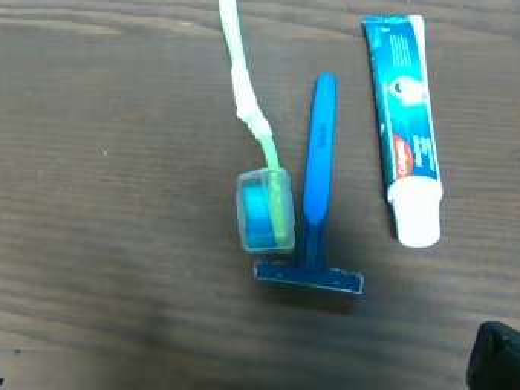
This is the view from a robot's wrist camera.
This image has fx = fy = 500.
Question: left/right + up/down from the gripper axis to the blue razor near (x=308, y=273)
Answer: 3.4 cm right; 4.8 cm down

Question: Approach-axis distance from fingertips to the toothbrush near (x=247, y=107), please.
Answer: 17.0 cm

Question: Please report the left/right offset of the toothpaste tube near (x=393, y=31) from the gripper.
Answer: 8.9 cm right

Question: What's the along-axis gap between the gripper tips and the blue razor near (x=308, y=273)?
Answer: 8.8 cm

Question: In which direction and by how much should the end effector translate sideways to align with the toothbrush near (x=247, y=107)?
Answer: 1.3 cm right

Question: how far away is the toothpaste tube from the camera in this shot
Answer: 25.6 cm

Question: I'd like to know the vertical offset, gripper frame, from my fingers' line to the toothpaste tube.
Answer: 2.7 cm up

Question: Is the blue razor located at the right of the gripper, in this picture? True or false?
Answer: true

